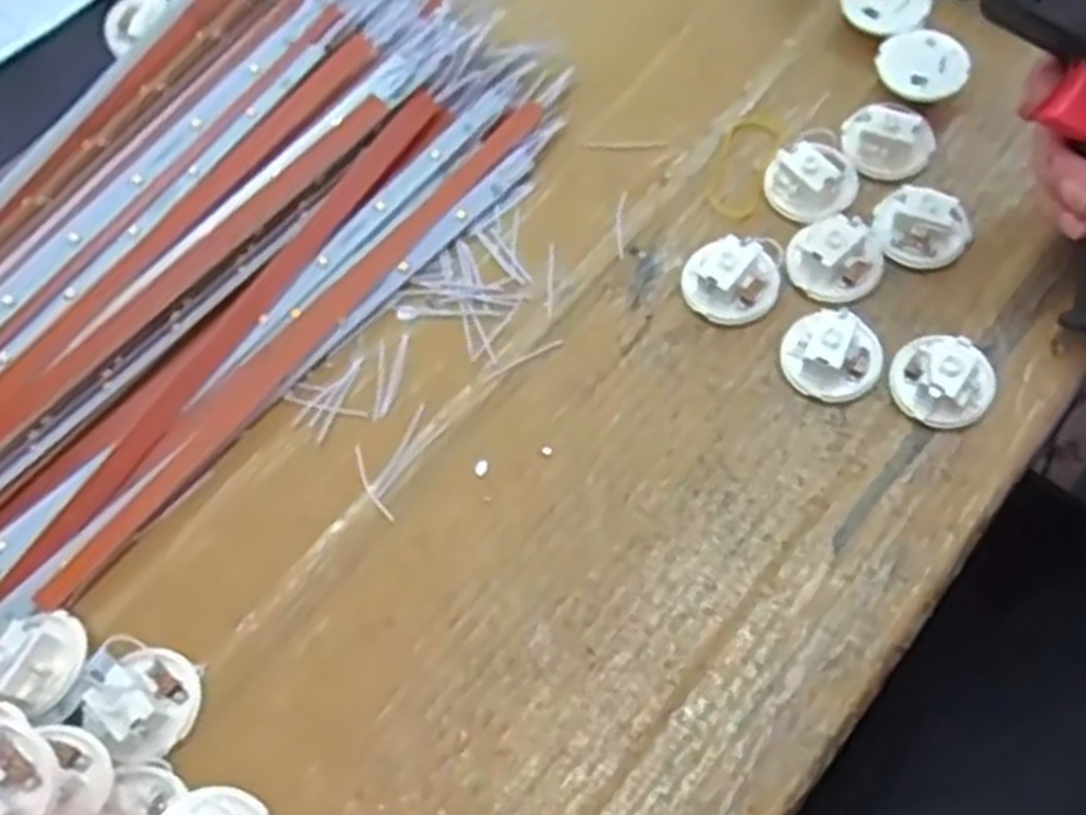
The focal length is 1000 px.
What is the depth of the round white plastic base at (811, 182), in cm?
41.5
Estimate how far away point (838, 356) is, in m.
0.38
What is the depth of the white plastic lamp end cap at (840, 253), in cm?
40.0
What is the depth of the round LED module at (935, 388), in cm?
37.9
